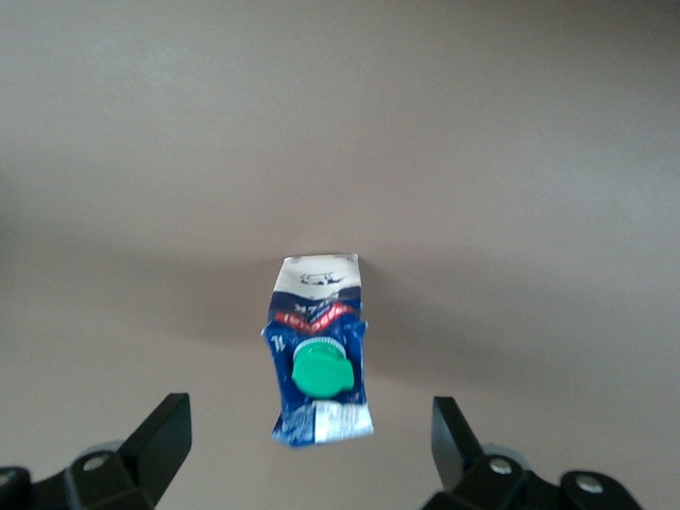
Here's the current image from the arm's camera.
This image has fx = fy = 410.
- viewer distance to the spot at pixel column 488, row 434 (cm): 46.2
- lens-to-spot at pixel column 333, row 394 distance (cm): 24.0
- depth at the spot at pixel column 468, row 457 (cm): 11.3
- the spot at pixel column 347, row 303 depth (cm): 27.5
- distance camera to the spot at pixel column 278, row 234 (cm): 41.2
- lens-to-spot at pixel column 438, row 434 distance (cm): 14.1
